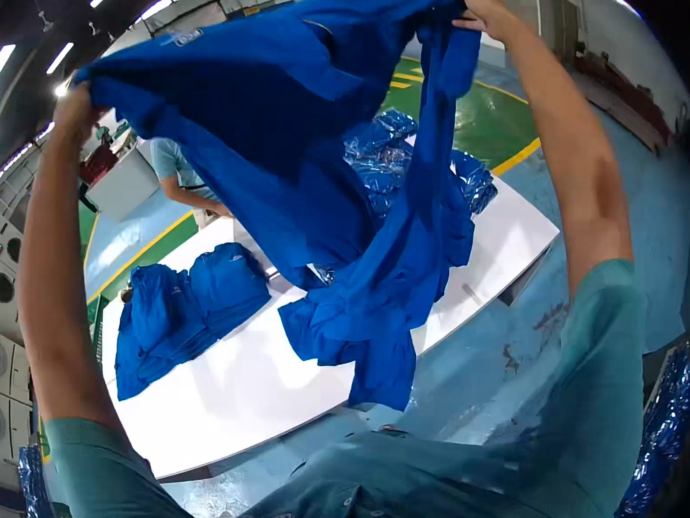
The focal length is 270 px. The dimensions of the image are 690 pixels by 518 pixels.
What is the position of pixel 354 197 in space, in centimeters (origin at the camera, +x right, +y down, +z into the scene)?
(2.7, -15.8, 68.1)

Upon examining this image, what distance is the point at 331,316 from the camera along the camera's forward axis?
0.829 m

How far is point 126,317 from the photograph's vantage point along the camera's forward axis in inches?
36.67

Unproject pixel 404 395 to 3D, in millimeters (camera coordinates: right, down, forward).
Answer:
(211, 452, 819)

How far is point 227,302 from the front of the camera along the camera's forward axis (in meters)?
0.933

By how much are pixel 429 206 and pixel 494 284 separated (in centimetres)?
54.8

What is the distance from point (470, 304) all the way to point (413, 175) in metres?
0.571

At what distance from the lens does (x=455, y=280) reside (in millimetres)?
957

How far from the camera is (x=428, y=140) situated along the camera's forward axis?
457mm

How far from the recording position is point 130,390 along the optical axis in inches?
36.82

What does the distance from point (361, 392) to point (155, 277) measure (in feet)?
2.983

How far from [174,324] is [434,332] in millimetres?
932

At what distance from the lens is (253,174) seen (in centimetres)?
52.1

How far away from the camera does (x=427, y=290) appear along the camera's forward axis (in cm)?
70.3

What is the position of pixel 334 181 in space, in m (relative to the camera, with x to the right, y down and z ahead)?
(-0.023, -0.189, 0.645)

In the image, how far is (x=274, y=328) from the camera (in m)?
0.978
